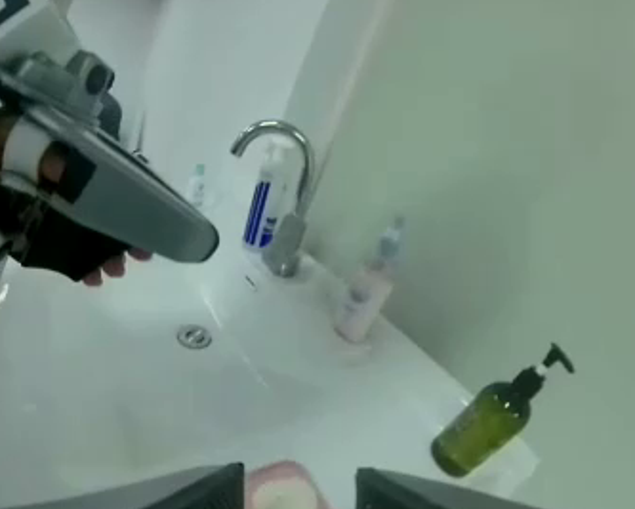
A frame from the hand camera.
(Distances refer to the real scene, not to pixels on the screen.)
Distance (the spot at pixel (96, 277), the spot at pixel (538, 361)):
626mm.
the spot at pixel (424, 185) vs the spot at pixel (550, 185) farther:
The spot at pixel (424, 185).
viewer distance to the spot at pixel (538, 361):
424mm.
distance from camera to the spot at pixel (105, 508):
46mm.
the spot at pixel (397, 210) camera range:
660mm.
the spot at pixel (424, 185)–the spot at pixel (397, 210) distance:
81mm.
farthest of the spot at pixel (96, 277) and the spot at pixel (330, 504):
The spot at pixel (330, 504).
line length the spot at pixel (550, 185) to the spot at pixel (330, 504):
583mm.
